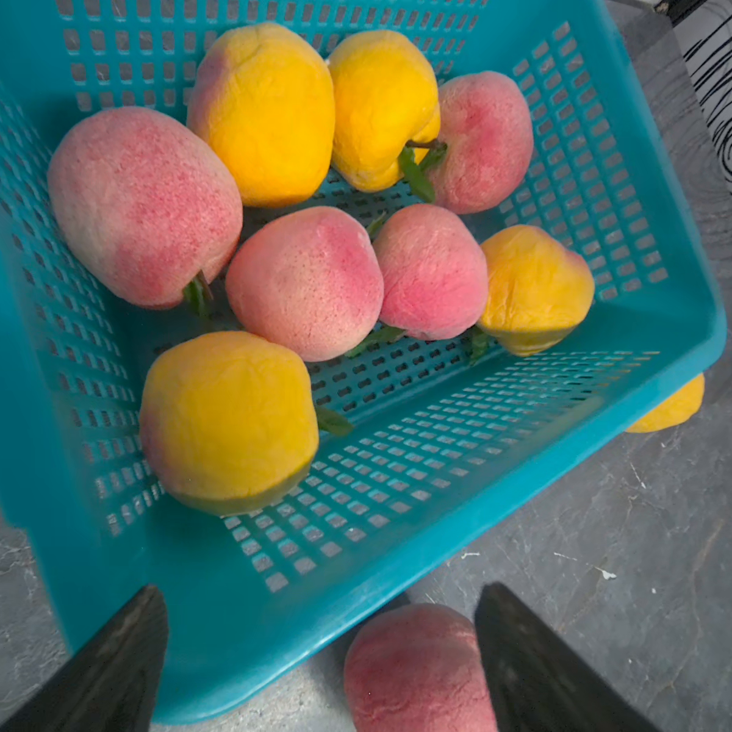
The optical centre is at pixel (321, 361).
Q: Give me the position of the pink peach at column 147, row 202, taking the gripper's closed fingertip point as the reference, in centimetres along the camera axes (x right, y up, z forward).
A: (-6.2, 10.7, 5.2)
